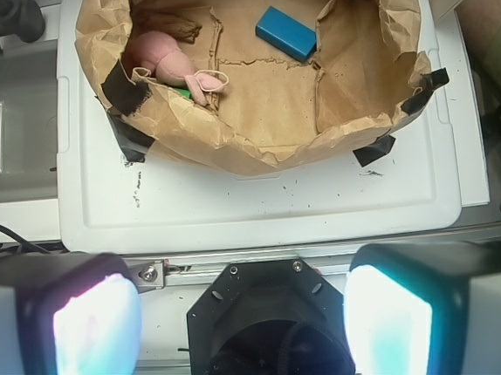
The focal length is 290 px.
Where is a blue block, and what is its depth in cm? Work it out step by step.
Location: (287, 32)
Edges: (260, 18), (313, 51)
Apparent size = sqrt((313 - 260)**2 + (51 - 18)**2) = 62 px
Real size ~ 6.4 cm
Distance from the camera = focal length * real size / apparent size = 290 * 6.4 / 62 = 29.9 cm
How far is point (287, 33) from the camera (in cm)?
28.6
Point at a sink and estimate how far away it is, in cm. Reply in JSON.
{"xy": [9, 131], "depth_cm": 38.3}
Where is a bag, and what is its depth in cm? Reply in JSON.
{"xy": [228, 135], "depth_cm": 16.9}
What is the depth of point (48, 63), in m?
0.345
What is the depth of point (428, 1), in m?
0.302
